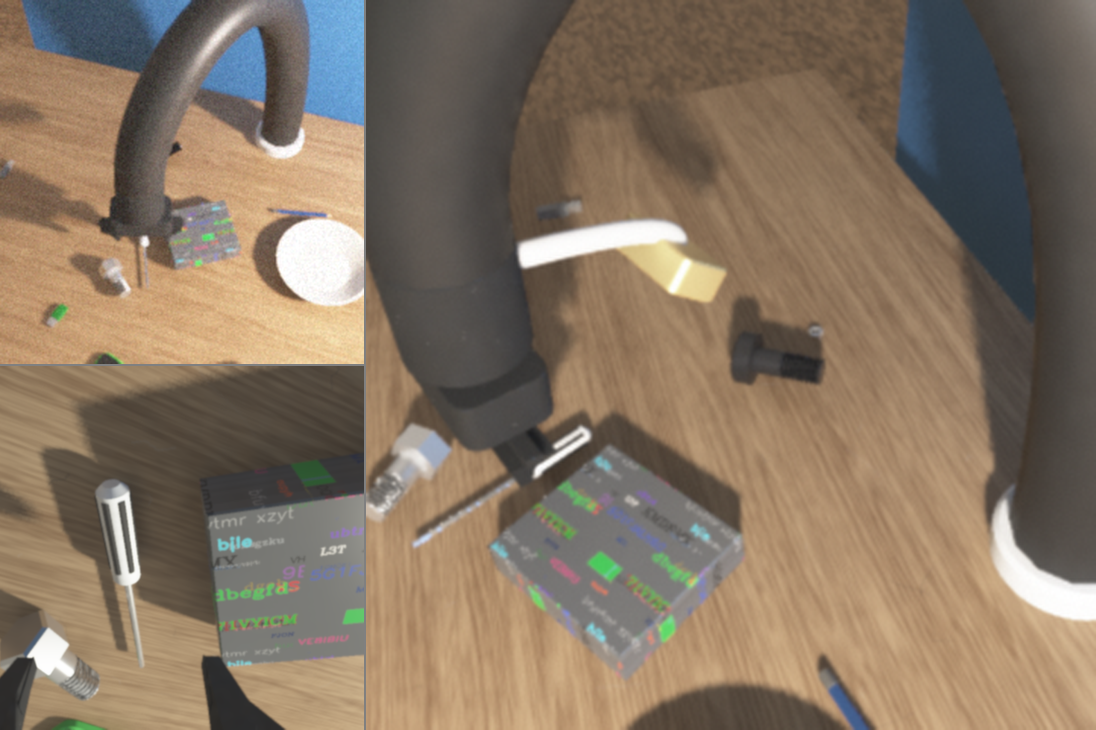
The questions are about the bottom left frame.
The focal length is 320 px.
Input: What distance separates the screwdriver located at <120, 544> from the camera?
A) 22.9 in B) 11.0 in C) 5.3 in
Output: C)
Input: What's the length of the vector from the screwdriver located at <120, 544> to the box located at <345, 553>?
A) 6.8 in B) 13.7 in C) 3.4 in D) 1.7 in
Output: C)
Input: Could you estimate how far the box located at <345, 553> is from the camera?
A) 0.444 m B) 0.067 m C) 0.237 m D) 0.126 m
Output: D)
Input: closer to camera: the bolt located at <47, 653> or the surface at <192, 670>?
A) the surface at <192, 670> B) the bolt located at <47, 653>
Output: B)
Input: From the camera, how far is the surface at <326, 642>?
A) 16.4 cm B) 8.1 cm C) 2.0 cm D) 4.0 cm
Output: A)
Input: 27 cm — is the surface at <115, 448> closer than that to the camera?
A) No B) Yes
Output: B)
